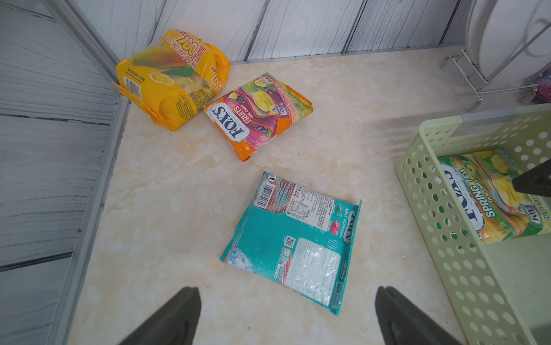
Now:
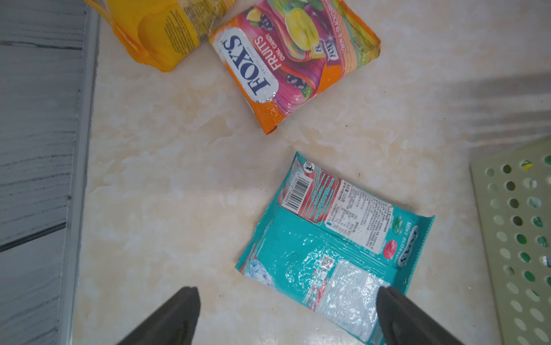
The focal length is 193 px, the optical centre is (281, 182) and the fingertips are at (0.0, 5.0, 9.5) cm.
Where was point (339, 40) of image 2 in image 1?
[287, 104]
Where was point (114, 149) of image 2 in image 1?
[129, 183]
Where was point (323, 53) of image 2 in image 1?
[277, 112]
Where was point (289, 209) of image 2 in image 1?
[260, 206]
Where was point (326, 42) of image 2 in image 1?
[279, 106]
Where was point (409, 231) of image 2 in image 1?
[348, 214]
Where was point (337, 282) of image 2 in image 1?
[298, 256]
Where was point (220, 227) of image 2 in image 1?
[208, 230]
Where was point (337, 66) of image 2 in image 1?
[286, 118]
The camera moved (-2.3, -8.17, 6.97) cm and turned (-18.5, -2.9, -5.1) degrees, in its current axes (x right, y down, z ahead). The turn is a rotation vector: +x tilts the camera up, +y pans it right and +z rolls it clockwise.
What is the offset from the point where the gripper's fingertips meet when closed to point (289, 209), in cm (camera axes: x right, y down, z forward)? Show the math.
Match in image 1: (260, 206)
Lens distortion: small
With the camera's turn undone = (260, 206) rotated by (18.5, 2.9, 5.1) degrees = (270, 142)
Shift in y = 142 − 209 = -67 px
Pixels from centre = 142 − 182 = -40 px
Depth = (focal length × move down − pixels from centre × move ahead) ÷ shift = (193 × (-8.17) − (-40) × 6.97) ÷ (-67) = (-1576.81 − (-278.8)) ÷ (-67) = -1298.01 ÷ (-67) = 19.4 cm
Right of the camera ≈ 0.8 cm
Down from the camera ≈ 2.5 cm
From the fingertips = (right, down, depth) − fingertips = (0.8, 2.5, 19.4) − (0.0, 5.0, 9.5) = (0.8, -2.5, 9.9) cm
If I closed now, would that point be between the fingertips? no
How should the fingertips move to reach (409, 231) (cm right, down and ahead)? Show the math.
Match in image 1: (348, 214)
Lens distortion: small
With the camera's turn undone = (348, 214) rotated by (18.5, 2.9, 5.1) degrees = (358, 158)
Shift in y = 158 − 231 = -73 px
Pixels from centre = 158 − 182 = -24 px
Depth = (focal length × move down − pixels from centre × move ahead) ÷ shift = (193 × (-8.17) − (-24) × 6.97) ÷ (-73) = (-1576.81 − (-167.28)) ÷ (-73) = -1409.53 ÷ (-73) = 19.3 cm
Right of the camera ≈ 12.8 cm
Down from the camera ≈ 4.5 cm
From the fingertips = (right, down, depth) − fingertips = (12.8, 4.5, 19.3) − (0.0, 5.0, 9.5) = (12.8, -0.5, 9.8) cm
If I closed now, would that point be between the fingertips? no
